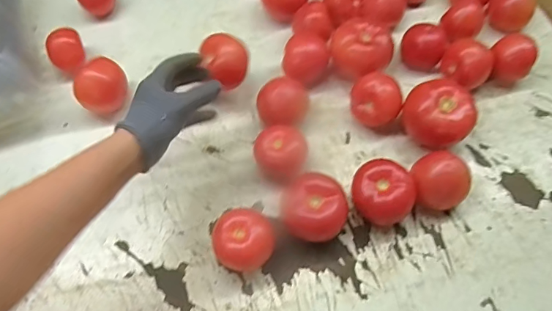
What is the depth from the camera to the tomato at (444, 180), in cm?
52.2
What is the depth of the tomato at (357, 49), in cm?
61.3
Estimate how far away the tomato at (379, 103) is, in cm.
57.7
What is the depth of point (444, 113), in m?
0.531
